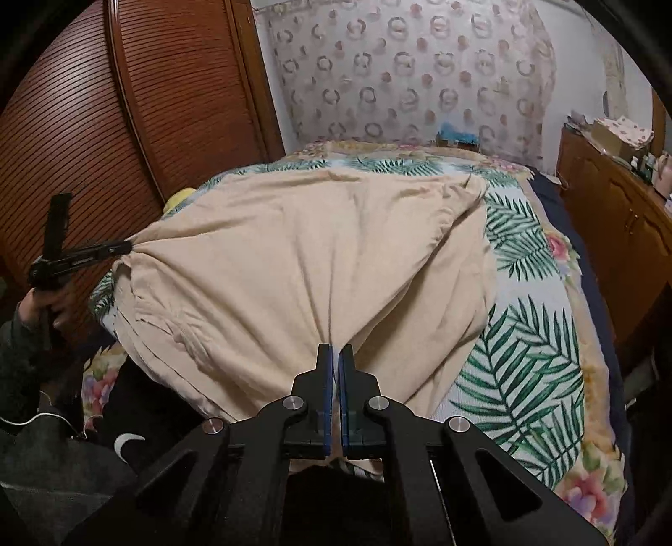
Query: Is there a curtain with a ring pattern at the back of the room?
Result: Yes, there is.
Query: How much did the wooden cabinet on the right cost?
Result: Can't tell from the photo.
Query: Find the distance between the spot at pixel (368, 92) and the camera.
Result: 164.2 cm.
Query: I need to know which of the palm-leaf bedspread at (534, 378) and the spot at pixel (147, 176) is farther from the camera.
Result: The spot at pixel (147, 176).
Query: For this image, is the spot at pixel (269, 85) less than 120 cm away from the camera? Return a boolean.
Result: False
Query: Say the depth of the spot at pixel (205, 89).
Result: 83.4 cm.
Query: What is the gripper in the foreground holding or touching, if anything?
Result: Its fingertips are at a fold of the beige cloth and appear to be pinching it.
